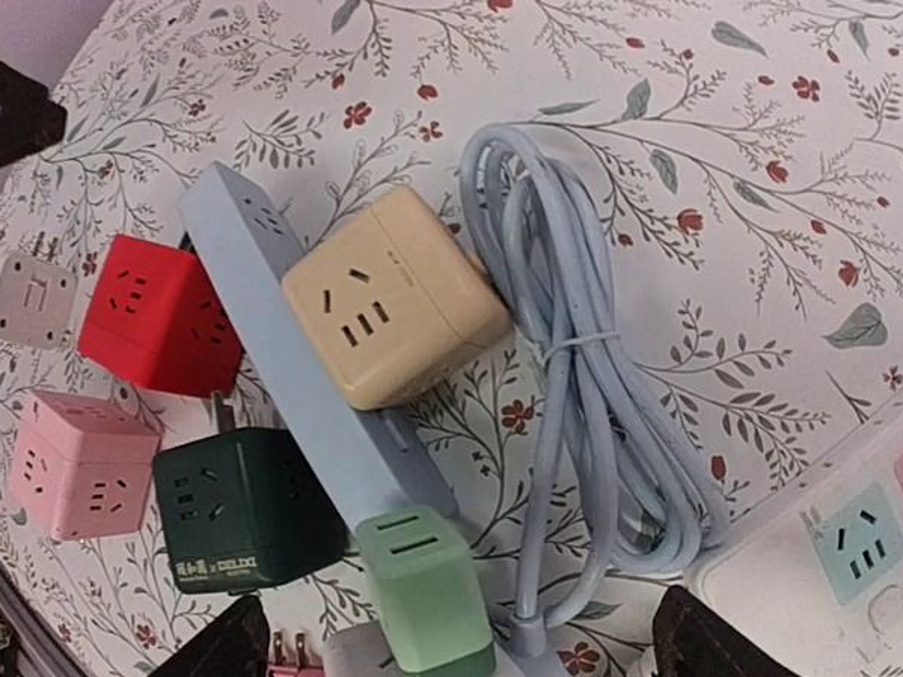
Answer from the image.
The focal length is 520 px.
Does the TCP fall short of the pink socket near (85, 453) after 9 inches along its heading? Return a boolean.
false
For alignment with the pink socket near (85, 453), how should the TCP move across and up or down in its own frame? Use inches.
6.7 inches left, then 1.3 inches down
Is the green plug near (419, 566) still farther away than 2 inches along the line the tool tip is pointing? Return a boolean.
false
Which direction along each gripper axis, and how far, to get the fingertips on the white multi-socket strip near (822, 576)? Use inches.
5.0 inches right, then 1.5 inches down, then 1.1 inches forward
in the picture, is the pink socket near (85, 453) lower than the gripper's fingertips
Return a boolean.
false
